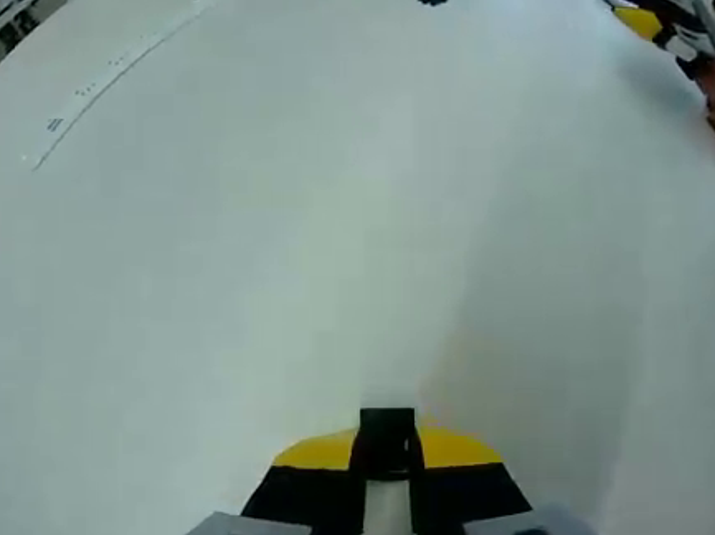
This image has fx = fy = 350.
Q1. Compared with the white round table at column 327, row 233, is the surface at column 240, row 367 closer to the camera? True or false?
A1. true

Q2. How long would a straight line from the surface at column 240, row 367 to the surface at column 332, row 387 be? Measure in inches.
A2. approximately 1.5 in

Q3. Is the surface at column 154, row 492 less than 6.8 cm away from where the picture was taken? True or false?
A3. false

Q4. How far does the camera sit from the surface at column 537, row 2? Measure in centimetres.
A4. approximately 28.7 cm

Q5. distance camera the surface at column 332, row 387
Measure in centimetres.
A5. approximately 12.9 cm

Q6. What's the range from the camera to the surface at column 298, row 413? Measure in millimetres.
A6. approximately 125 mm

